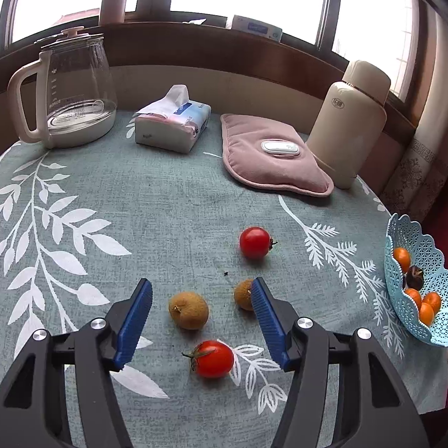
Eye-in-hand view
Between the tissue pack and the brown longan, the one lying at greater depth is the tissue pack.
To fit around the brown longan, the fingers should spread 28 mm.
Along the camera's viewing axis, the cream thermos is 248 mm out.
